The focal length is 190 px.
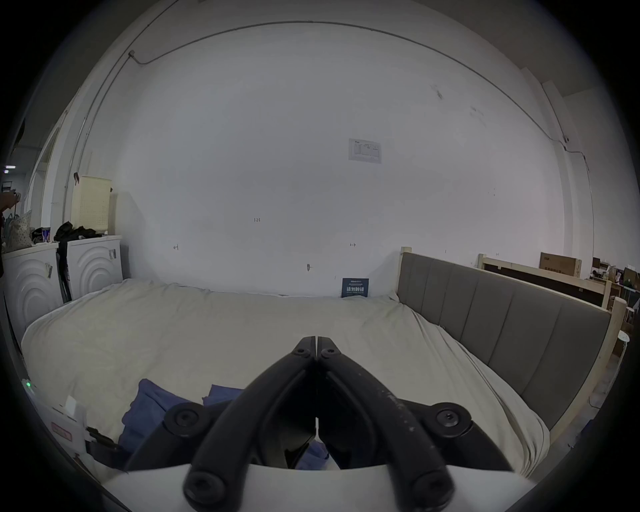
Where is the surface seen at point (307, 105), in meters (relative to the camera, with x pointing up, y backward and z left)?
(1.051, -1.044, 0.088)

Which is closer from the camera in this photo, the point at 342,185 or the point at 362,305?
the point at 362,305

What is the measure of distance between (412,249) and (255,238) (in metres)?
1.052

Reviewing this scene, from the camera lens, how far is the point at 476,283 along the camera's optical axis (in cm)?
49.0

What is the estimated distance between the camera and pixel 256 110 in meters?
1.028

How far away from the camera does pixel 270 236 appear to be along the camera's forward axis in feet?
3.784

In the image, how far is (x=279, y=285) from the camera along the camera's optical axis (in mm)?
1192

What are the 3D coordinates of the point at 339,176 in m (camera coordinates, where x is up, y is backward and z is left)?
(0.505, -1.127, -0.125)

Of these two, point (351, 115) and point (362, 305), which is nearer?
point (362, 305)

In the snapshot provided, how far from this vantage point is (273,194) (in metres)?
1.122

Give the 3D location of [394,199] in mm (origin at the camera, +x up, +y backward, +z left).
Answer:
(377, -1160, -493)

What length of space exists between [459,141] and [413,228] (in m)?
0.944

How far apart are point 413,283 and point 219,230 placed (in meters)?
1.219

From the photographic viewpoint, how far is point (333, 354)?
8.5cm

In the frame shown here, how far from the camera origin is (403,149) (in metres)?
1.116

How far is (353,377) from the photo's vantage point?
6.6 centimetres

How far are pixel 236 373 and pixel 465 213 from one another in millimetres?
1716

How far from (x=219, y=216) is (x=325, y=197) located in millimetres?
707

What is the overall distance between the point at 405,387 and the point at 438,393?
96 mm

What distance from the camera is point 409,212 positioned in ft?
3.853
